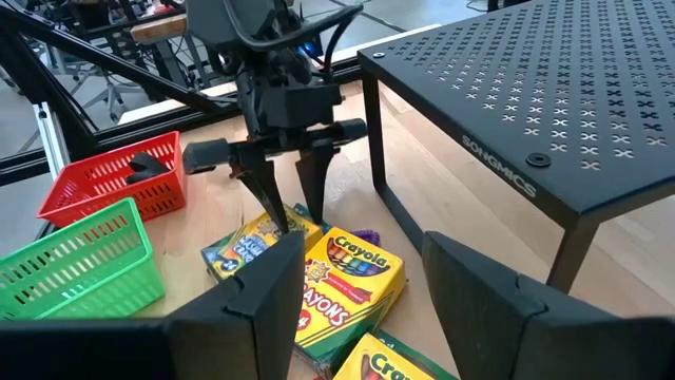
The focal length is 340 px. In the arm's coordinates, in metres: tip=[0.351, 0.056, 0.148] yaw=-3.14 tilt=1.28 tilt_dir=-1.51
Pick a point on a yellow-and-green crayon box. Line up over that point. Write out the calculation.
Yellow-and-green crayon box: pixel (373, 363)
Spot straight below the gripper: (373, 265)
Gap right in the picture ≈ -0.014 m
Gap up in the picture ≈ 0.024 m, ignoring height (the point only appears below the landing spot because of the viewpoint)
Picture right, in the arm's axes = (cos(yaw), sin(yaw)) = (cos(-3.14), sin(-3.14)) = (-1.000, -0.002)
Picture up, in the arm's axes = (-sin(yaw), cos(yaw)) = (0.002, -1.000)
Move = gap right × picture right + gap up × picture up = -0.014 × (-1.000, -0.002) + 0.024 × (0.002, -1.000) = (0.014, -0.024) m
New position = tip + move = (0.351, 0.056) + (0.014, -0.024) = (0.365, 0.032) m
Length of the move = √(0.014² + (-0.024)²) = 0.028 m
Already lined up (within 0.02 m)? 0.028 ≥ 0.02, so no
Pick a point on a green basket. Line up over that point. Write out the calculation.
Green basket: pixel (82, 274)
Spot straight below the gripper: (373, 265)
Gap right in the picture ≈ -0.311 m
Gap up in the picture ≈ 0.149 m, ignoring height (the point only appears below the landing spot because of the viewpoint)
Picture right, in the arm's axes = (cos(yaw), sin(yaw)) = (cos(-3.14), sin(-3.14)) = (-1.000, -0.002)
Picture up, in the arm's axes = (-sin(yaw), cos(yaw)) = (0.002, -1.000)
Move = gap right × picture right + gap up × picture up = -0.311 × (-1.000, -0.002) + 0.149 × (0.002, -1.000) = (0.311, -0.148) m
New position = tip + move = (0.351, 0.056) + (0.311, -0.148) = (0.662, -0.092) m
Length of the move = √(0.311² + (-0.148)²) = 0.344 m
Already lined up (within 0.02 m)? 0.344 ≥ 0.02, so no
